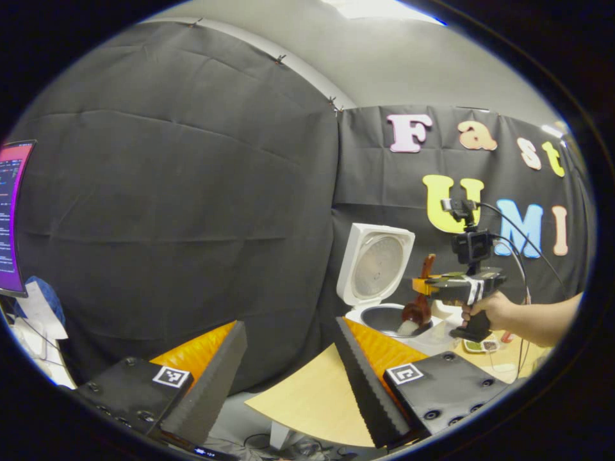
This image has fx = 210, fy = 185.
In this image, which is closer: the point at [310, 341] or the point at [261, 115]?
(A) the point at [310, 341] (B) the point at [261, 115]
(B) the point at [261, 115]
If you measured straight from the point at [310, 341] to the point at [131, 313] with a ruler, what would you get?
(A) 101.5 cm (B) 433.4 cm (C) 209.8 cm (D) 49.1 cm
(A) 101.5 cm
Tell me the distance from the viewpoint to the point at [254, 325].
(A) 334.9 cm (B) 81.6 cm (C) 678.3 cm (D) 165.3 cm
(B) 81.6 cm
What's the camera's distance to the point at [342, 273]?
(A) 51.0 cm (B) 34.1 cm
(A) 51.0 cm
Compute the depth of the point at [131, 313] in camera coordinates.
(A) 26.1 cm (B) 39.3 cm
(B) 39.3 cm
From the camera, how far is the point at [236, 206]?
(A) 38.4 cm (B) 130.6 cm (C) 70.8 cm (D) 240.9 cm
(C) 70.8 cm
